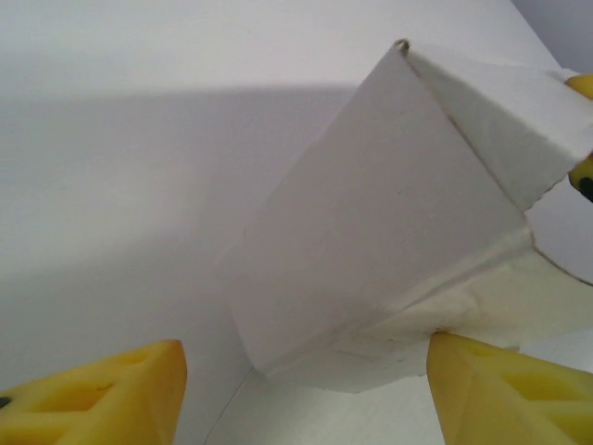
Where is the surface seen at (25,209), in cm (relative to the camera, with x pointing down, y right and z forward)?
(-0.5, -10.5, 14.1)

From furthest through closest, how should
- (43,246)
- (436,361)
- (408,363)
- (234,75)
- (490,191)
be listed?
(234,75) → (43,246) → (408,363) → (436,361) → (490,191)

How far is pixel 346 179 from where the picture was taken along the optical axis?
0.09 meters

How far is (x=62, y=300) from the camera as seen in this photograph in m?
0.13

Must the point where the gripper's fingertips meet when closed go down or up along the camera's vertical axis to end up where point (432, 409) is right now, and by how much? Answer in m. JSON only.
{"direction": "down", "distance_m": 0.066}

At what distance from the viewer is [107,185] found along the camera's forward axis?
0.16m

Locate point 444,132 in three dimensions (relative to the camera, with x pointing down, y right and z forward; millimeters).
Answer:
(-18, 30, 72)

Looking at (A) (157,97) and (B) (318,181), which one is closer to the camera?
(B) (318,181)

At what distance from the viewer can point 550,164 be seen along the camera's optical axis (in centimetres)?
6.1

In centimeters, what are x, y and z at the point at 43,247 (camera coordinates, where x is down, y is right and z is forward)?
(1.0, -9.6, 13.8)

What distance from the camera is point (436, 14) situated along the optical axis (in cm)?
44.5

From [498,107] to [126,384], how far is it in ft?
0.28

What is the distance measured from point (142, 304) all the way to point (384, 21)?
35.7cm

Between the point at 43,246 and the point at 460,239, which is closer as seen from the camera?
the point at 460,239

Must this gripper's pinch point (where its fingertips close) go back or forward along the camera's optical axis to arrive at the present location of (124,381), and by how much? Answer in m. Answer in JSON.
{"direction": "back", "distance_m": 0.023}

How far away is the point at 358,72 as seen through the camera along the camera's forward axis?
300mm

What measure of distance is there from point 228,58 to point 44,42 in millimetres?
99

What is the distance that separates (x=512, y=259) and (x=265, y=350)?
7.9 centimetres

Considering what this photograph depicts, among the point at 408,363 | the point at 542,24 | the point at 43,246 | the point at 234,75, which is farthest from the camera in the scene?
the point at 542,24

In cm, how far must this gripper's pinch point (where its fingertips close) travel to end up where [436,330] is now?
3.6

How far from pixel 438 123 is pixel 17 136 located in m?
0.17

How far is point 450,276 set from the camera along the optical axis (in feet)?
0.24

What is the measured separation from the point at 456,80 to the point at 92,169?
15.0 cm

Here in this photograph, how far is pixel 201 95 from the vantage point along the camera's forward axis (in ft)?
0.68

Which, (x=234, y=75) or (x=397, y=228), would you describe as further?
(x=234, y=75)

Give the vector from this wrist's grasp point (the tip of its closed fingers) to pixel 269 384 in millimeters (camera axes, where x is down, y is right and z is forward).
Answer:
(36, -13, 65)

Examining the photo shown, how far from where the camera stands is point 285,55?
262mm
